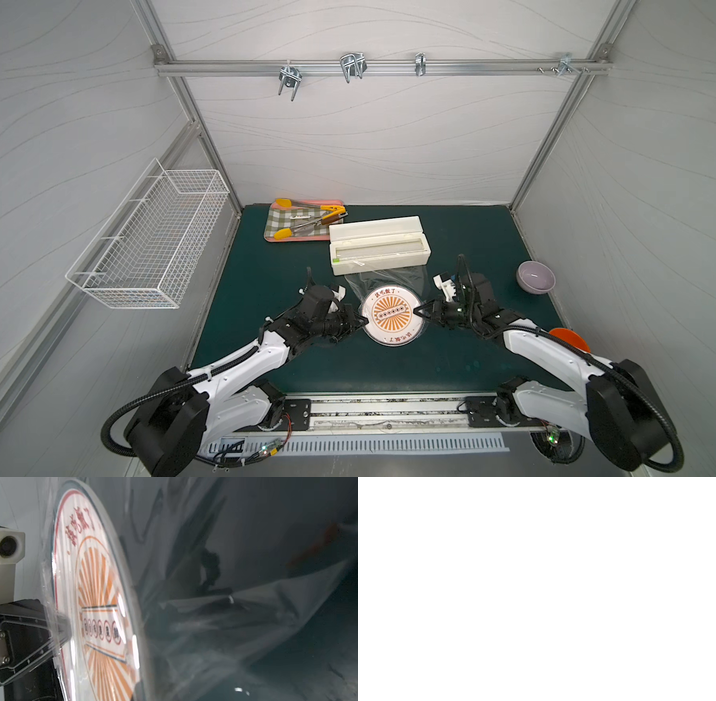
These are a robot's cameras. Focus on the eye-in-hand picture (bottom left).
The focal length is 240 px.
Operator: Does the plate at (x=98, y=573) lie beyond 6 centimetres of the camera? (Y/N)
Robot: Y
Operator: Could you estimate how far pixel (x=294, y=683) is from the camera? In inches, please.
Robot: Pixel (x=294, y=683) sits about 6.8 inches away.
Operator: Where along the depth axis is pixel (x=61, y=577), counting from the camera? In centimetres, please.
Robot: Somewhere near 18.5 centimetres.
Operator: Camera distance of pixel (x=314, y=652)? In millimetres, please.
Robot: Maybe 161 millimetres.
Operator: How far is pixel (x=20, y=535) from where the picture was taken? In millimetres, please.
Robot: That's 201 millimetres.
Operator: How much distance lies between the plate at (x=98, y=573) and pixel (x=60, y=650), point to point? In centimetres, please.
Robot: About 9.5 centimetres.
